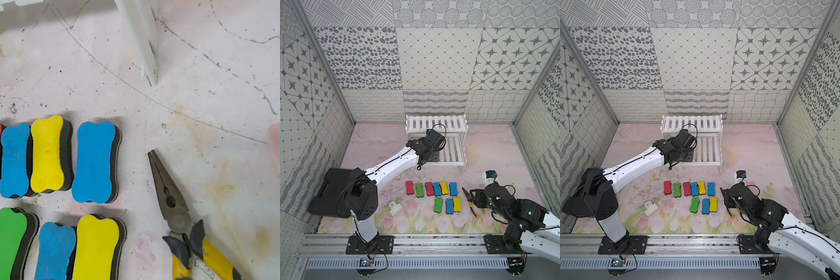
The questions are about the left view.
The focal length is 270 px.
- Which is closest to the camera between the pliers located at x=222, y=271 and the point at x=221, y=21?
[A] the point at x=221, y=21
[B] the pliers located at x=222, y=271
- B
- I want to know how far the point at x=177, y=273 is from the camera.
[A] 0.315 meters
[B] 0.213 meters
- B
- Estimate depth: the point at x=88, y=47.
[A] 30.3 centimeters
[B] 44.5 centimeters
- A
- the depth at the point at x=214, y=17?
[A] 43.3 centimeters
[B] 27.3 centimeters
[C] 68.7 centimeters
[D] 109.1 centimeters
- B
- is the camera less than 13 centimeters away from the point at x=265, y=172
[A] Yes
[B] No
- B
